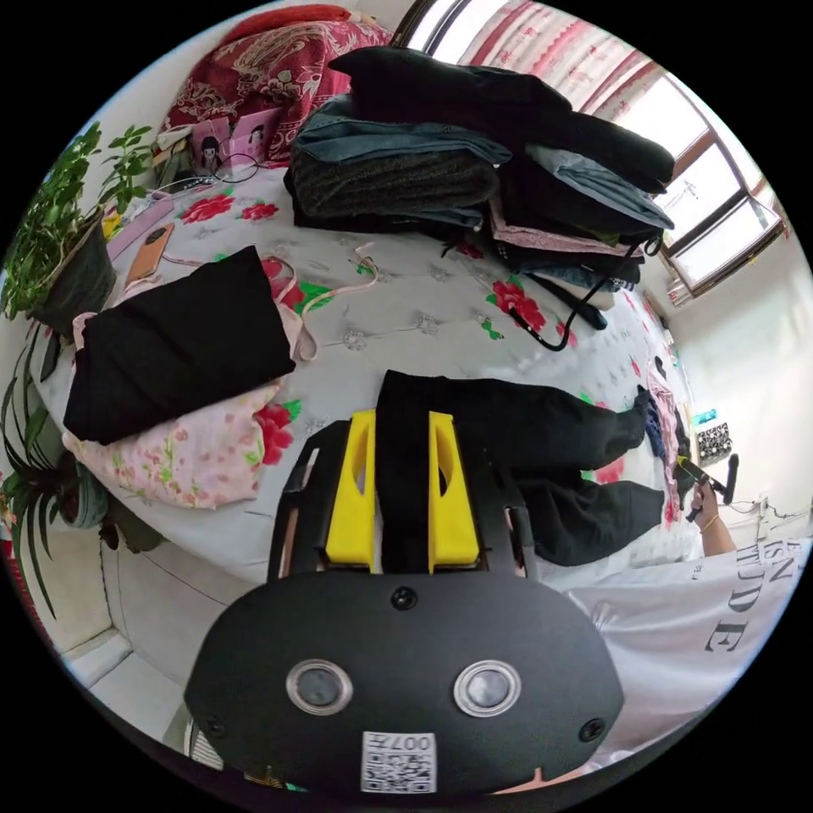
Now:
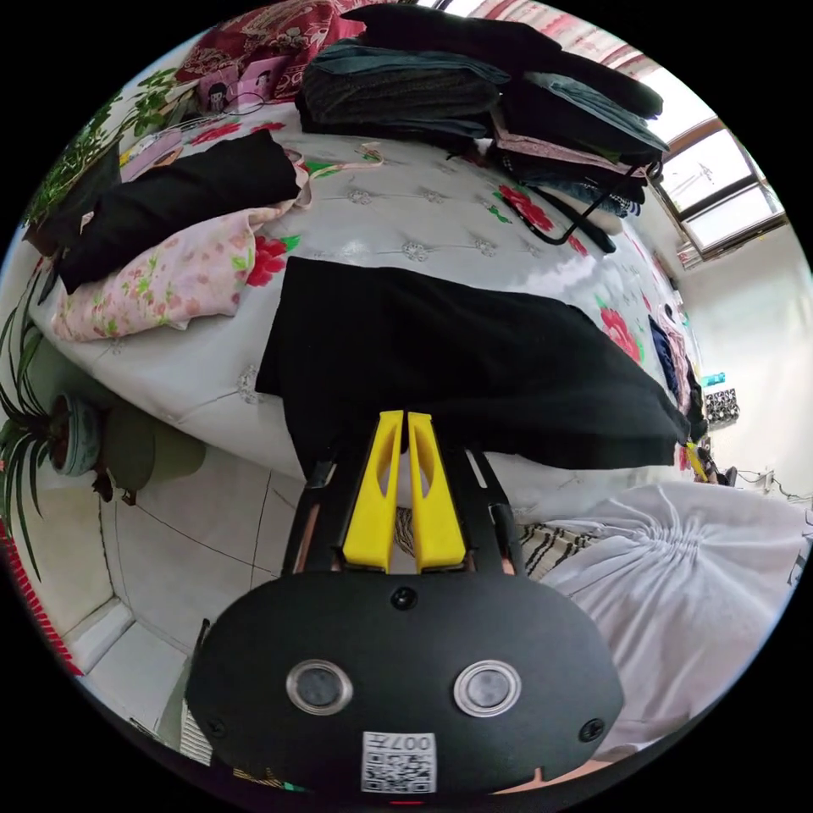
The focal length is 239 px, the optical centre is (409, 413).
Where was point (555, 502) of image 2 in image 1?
hidden
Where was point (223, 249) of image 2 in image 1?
[235, 450]
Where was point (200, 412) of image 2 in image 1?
[241, 569]
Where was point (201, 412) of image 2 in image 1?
[242, 568]
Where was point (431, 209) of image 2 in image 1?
[426, 344]
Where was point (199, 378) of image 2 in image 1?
[236, 547]
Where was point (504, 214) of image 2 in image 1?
[498, 326]
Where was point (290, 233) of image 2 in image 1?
[291, 396]
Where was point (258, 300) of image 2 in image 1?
[274, 479]
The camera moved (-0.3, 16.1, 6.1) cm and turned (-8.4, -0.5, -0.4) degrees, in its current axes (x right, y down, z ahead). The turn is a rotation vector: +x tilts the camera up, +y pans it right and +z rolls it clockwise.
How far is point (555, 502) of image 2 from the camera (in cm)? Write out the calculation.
Same point in image 1: hidden, so can't triangulate
Depth ≈ 28.7 cm
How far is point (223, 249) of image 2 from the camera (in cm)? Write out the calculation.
Same point in image 1: (235, 450)
Lens distortion: too large to triangulate
Depth ≈ 15.2 cm
